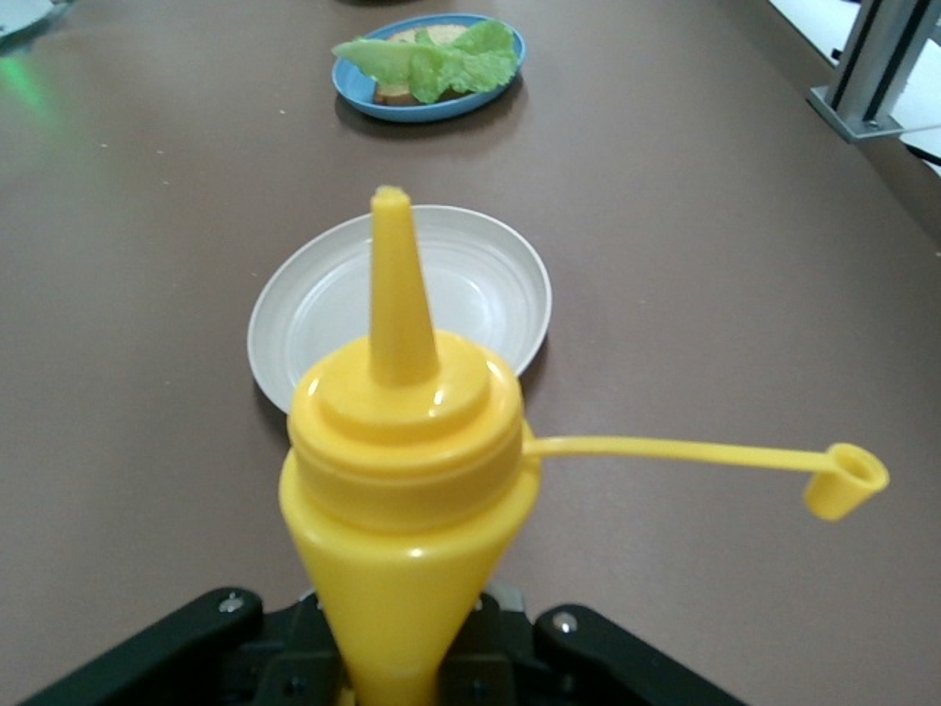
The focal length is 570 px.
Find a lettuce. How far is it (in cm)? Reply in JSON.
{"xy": [478, 62], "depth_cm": 53.5}
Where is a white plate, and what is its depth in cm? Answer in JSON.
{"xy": [488, 290], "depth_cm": 39.5}
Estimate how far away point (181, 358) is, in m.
0.40
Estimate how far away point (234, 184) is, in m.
0.53
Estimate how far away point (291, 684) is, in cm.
8.7
